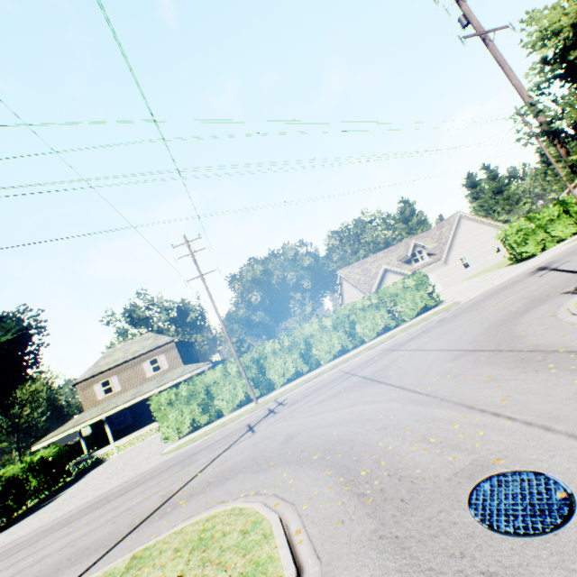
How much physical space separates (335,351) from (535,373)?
15056 mm

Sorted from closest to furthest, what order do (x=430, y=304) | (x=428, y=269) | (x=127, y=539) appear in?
1. (x=127, y=539)
2. (x=430, y=304)
3. (x=428, y=269)

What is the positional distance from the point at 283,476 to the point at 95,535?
7.11 meters

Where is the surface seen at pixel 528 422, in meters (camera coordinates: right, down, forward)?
(4.03, 2.25, 4.84)

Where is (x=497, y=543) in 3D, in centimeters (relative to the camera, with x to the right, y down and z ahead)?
(229, 280, 317)

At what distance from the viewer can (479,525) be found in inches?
137

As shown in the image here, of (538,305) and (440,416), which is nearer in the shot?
(440,416)

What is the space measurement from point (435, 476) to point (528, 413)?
207 centimetres

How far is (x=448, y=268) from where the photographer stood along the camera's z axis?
34.5 metres

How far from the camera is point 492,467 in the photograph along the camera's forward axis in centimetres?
427

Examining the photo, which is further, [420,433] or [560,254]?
[560,254]

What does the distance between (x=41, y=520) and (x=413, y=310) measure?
25335 millimetres

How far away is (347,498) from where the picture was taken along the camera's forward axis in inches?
202

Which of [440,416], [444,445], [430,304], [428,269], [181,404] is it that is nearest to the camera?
[444,445]

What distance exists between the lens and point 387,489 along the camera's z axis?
16.0 feet

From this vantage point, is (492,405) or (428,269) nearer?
(492,405)

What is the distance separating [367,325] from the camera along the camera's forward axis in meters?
23.0

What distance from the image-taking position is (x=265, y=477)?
745cm

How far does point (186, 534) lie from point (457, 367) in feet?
27.0

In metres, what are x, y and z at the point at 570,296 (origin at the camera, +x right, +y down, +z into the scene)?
(9.99, 0.27, 10.23)

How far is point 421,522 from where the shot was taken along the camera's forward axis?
12.8 feet

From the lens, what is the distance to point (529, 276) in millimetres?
17234

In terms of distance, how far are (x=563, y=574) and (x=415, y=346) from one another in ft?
37.8
